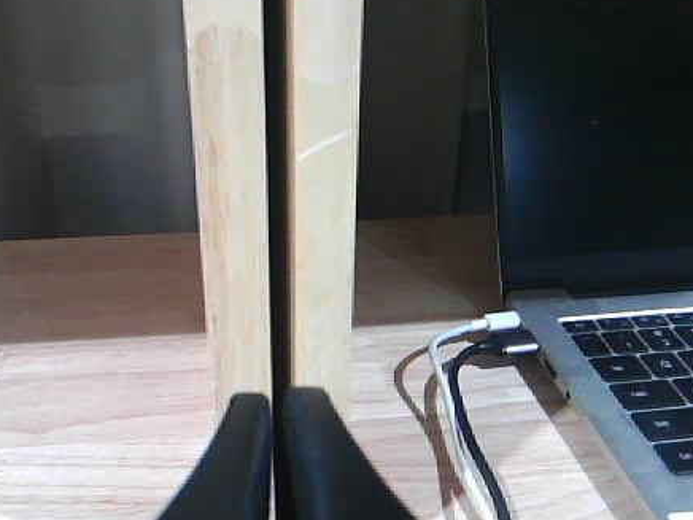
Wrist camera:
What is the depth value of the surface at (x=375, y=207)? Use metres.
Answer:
approximately 0.634 metres
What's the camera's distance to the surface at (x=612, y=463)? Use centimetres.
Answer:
approximately 33.6 centimetres
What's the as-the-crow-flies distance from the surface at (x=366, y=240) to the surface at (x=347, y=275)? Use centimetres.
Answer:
approximately 33.4 centimetres
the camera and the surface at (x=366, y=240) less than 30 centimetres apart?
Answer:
no
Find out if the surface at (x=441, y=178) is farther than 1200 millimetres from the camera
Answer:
no
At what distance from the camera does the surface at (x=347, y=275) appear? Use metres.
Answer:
approximately 0.191 metres
